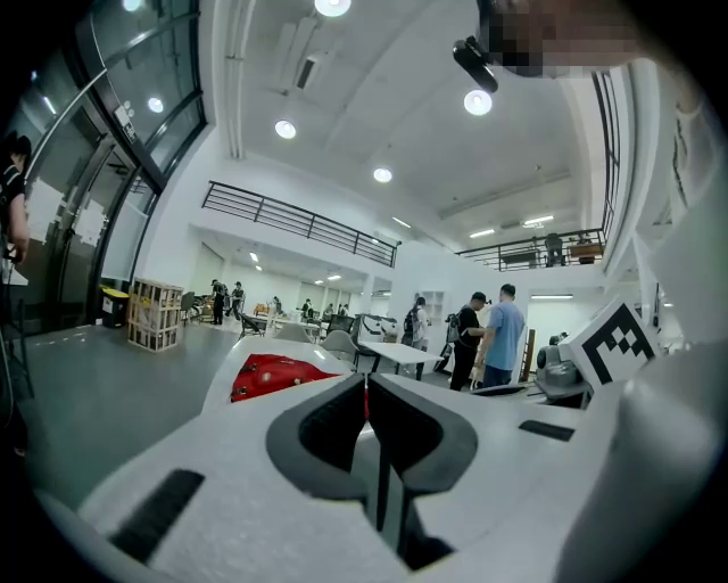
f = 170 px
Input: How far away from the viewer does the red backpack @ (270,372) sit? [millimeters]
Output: 453 mm
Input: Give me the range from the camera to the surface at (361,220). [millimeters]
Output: 5688 mm
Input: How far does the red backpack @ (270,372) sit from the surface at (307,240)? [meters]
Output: 4.66 m
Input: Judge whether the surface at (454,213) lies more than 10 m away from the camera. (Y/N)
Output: N
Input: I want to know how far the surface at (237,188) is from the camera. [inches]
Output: 142 in
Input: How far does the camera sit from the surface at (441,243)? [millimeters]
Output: 7125 mm
